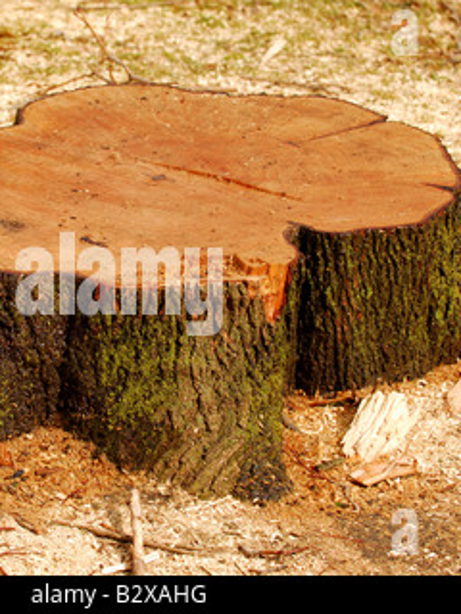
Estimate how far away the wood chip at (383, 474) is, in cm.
359.5
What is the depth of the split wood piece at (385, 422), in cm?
377.5
